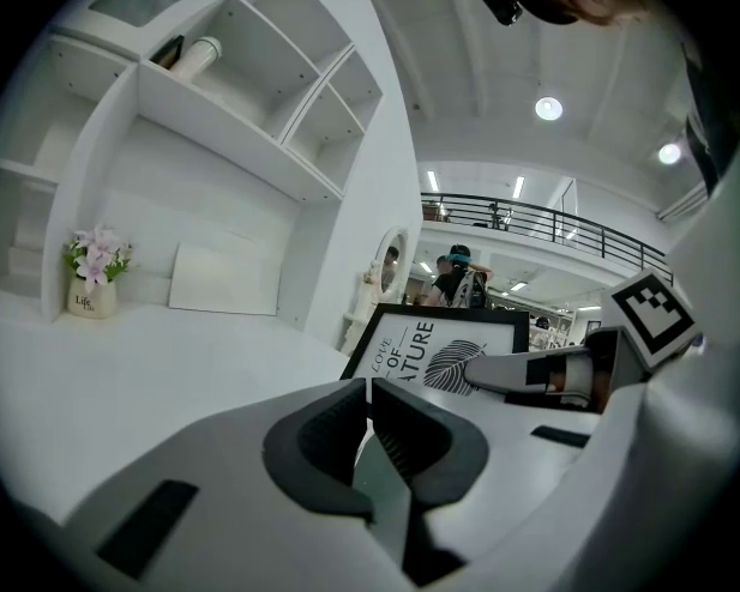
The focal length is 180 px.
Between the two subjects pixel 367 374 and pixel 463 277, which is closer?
pixel 367 374

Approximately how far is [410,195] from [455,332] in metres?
1.88

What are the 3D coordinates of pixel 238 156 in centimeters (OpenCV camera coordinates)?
(-40.1, -42.6, 39.1)

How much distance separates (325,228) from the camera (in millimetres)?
619

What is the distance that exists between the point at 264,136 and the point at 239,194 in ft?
0.87

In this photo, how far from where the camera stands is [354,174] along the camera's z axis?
0.60 meters

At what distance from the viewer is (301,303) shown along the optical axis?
24.90 inches

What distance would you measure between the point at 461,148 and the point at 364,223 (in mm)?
4263

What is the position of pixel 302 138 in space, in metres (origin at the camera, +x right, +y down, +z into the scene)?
(-0.282, -0.670, 0.592)

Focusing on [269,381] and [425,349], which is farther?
[269,381]

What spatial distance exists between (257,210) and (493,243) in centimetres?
385.6

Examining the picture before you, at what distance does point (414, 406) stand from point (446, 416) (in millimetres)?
15

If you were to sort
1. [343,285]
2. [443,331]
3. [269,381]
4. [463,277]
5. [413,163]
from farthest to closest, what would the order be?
1. [413,163]
2. [463,277]
3. [343,285]
4. [269,381]
5. [443,331]

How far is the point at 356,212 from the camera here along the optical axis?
1.05 m

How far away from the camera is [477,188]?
3.81 meters

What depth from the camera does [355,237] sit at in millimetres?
1109

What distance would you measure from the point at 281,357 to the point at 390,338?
0.30 metres

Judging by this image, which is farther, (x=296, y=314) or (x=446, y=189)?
(x=446, y=189)

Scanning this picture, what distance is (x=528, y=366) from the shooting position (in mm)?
102

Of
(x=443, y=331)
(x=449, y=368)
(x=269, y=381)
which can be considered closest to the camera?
(x=449, y=368)

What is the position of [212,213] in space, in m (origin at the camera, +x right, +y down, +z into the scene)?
(-0.498, -0.260, 0.433)

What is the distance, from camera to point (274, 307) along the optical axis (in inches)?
27.30

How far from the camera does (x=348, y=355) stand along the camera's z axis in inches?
47.27
